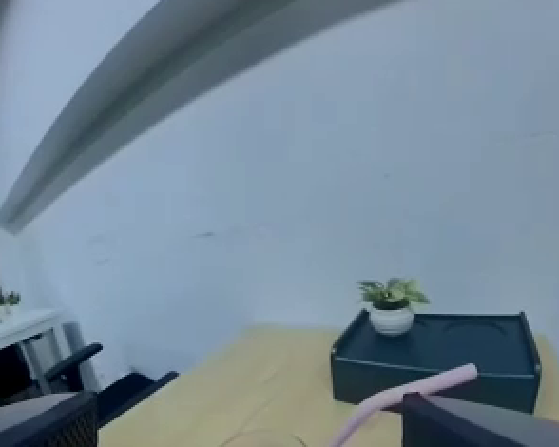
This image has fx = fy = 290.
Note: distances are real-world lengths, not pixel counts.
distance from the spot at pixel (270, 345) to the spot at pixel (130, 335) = 0.774 m.
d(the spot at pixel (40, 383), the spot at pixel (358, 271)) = 2.319 m.
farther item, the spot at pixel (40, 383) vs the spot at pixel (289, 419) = The spot at pixel (40, 383).
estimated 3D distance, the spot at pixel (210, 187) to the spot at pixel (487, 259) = 0.607 m.
